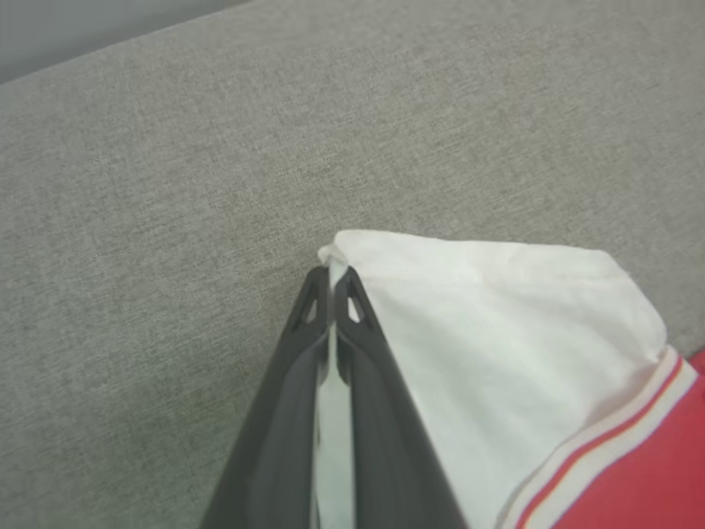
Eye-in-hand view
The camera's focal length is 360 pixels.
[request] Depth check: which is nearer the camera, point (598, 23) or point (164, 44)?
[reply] Point (164, 44).
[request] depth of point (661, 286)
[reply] 14.0 cm.
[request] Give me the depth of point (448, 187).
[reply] 13.1 cm.
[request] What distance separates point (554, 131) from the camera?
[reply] 14.3 cm.
